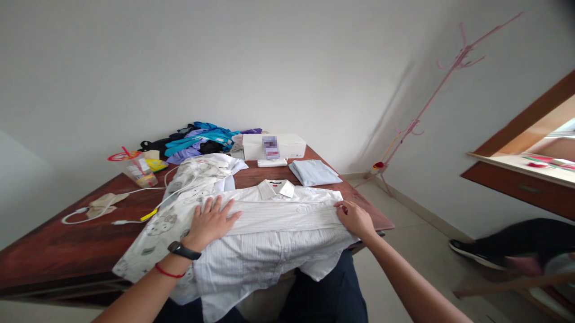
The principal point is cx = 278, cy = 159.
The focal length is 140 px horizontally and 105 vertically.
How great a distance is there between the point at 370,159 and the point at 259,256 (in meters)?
1.696

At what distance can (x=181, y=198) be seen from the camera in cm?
44.4

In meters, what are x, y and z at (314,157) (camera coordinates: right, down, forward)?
(0.215, -0.020, 0.836)

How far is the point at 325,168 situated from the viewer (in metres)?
0.647

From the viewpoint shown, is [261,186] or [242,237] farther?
[261,186]

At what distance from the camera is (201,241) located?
308 mm

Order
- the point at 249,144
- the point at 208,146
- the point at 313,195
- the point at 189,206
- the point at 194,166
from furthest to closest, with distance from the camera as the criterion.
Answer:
the point at 208,146
the point at 249,144
the point at 194,166
the point at 313,195
the point at 189,206

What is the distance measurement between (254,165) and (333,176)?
38.3cm

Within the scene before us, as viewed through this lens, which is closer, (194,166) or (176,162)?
(194,166)

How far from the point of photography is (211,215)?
0.390 meters

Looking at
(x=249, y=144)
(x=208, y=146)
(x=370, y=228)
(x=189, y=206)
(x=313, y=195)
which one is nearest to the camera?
(x=370, y=228)

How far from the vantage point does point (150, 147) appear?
30.52 inches

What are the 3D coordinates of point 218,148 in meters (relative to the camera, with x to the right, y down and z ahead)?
(-0.361, -0.089, 0.841)

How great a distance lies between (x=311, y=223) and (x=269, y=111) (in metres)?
1.019

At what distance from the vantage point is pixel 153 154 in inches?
27.01

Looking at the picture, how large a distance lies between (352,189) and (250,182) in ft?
1.405

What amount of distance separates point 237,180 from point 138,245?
1.147 ft

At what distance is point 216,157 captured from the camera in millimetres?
679

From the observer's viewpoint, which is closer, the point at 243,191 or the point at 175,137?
the point at 243,191

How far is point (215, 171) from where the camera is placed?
1.818ft

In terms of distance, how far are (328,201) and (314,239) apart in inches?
6.34

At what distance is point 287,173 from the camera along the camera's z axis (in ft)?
2.174

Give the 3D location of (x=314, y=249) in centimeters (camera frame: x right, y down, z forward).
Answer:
(10.2, 33.4, 38.8)
